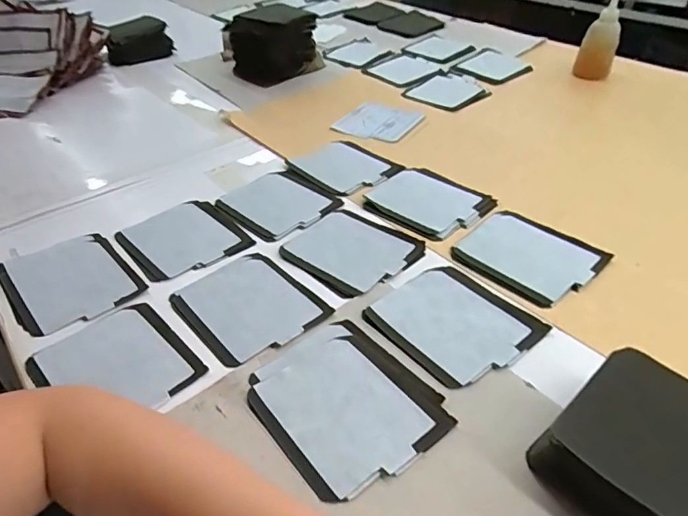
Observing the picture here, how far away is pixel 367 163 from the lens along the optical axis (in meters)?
0.743

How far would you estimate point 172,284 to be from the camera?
54.3 cm

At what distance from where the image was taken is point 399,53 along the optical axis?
1102 mm

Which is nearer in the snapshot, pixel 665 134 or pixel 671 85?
pixel 665 134

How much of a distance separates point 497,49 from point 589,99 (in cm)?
27.0

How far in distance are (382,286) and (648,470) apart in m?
0.286

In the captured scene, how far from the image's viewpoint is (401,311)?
1.727ft

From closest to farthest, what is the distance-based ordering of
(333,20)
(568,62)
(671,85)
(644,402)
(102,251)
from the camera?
(644,402) < (102,251) < (671,85) < (568,62) < (333,20)

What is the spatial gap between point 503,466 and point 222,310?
1.004ft

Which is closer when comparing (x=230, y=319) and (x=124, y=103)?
(x=230, y=319)

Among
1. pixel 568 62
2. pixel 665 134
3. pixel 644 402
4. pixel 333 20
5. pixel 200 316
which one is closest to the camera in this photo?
pixel 644 402

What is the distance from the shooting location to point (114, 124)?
38.14 inches

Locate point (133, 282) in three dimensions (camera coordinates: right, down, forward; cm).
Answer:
(-24.3, 2.9, 52.9)

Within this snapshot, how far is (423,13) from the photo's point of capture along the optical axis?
1.303m

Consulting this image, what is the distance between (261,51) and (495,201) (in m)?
0.617

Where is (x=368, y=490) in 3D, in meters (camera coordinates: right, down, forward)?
(0.018, 0.183, 0.379)

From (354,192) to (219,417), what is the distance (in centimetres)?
38.8

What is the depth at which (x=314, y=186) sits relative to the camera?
71.2cm

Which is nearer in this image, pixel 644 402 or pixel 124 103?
pixel 644 402

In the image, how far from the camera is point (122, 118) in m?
0.973

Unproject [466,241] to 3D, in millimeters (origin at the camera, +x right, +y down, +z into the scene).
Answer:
(153, -20, 619)

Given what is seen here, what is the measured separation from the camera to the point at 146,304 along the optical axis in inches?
20.52

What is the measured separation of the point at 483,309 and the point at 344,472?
0.239 m
